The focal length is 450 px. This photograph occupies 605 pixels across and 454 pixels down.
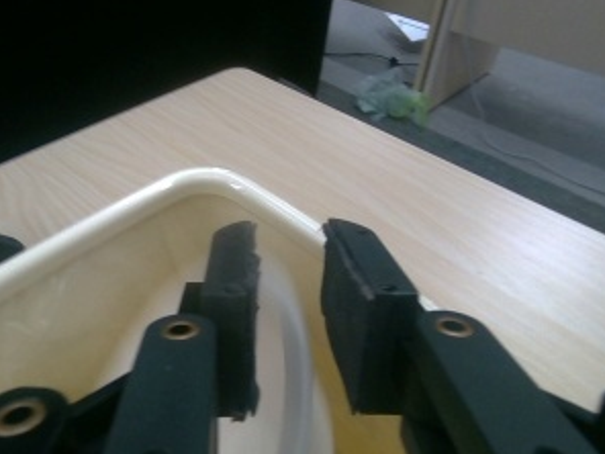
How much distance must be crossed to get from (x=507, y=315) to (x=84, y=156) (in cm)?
40.8

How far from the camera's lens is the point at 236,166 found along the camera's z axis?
1.451ft

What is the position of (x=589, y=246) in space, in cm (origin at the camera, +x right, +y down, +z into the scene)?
(23.4, 1.6, 39.4)

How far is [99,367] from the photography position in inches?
8.18

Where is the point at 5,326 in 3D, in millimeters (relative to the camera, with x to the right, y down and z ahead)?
(-113, 38, 157)

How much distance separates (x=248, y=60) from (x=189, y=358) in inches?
50.02

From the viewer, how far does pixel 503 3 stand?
4.526ft

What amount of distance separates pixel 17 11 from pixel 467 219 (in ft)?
2.65

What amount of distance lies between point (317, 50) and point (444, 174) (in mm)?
1125

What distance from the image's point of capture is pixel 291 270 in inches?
7.57

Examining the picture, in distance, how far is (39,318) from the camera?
0.17 m

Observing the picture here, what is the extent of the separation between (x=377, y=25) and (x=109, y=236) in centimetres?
240.2

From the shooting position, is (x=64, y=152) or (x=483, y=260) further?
(x=64, y=152)

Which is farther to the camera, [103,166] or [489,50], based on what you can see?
[489,50]

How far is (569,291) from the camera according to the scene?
35.8 cm

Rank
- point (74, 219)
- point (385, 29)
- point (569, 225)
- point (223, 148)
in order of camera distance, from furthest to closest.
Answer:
1. point (385, 29)
2. point (223, 148)
3. point (569, 225)
4. point (74, 219)

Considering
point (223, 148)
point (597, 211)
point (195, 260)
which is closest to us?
point (195, 260)

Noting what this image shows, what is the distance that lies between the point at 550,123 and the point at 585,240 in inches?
61.49

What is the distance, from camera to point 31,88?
800 mm

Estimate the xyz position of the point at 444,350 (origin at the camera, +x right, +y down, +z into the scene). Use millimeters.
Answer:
(20, 18, 67)

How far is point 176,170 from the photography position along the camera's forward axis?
0.43 meters

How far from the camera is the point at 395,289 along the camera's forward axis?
0.255 feet
